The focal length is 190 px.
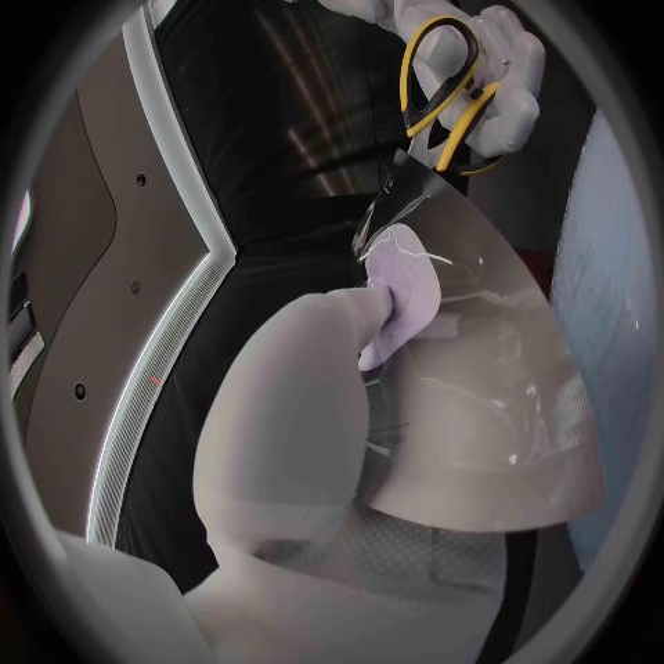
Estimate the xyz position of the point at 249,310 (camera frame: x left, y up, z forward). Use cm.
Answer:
(49.8, 10.7, 105.0)

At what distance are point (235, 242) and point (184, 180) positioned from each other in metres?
0.611

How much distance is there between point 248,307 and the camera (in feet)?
3.520

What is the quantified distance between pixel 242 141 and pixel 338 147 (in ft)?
2.001

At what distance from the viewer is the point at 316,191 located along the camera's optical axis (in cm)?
102.6

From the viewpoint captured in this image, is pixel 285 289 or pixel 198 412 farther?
pixel 285 289

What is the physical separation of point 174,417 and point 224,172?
131.0 centimetres

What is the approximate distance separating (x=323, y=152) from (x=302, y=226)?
1.405 ft

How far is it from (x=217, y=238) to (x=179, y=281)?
1.423ft

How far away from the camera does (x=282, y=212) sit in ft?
3.800

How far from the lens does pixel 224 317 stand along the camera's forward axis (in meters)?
1.098

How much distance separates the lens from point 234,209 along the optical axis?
48.13 inches

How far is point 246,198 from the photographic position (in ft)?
3.728

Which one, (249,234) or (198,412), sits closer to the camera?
(198,412)

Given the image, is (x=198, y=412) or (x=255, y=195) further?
(x=255, y=195)

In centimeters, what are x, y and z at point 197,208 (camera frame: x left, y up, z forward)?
(99.9, 73.3, 104.9)

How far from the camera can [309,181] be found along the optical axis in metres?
0.991

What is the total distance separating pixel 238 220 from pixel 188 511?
60.24 inches

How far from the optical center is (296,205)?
3.639ft

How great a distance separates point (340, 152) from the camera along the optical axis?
0.844 m

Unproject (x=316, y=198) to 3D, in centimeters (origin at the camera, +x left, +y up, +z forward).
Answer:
(10.8, 67.0, 105.3)
